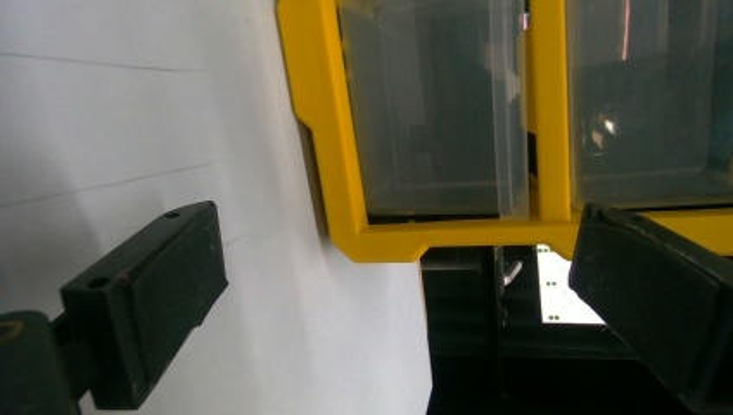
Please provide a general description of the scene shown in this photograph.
A yellow frame holding transparent containers rests beside a pale surface marked with thin dark lines. Two dark gripper fingers are visible at the left and right, and the area beyond the edge of the pale surface is mostly dark.
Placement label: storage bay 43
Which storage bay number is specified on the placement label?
Storage bay 43.
the organiser at (320, 130) further than 8 cm from cam
yes
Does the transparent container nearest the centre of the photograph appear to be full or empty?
The container appears to be empty.
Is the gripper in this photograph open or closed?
The gripper is open.
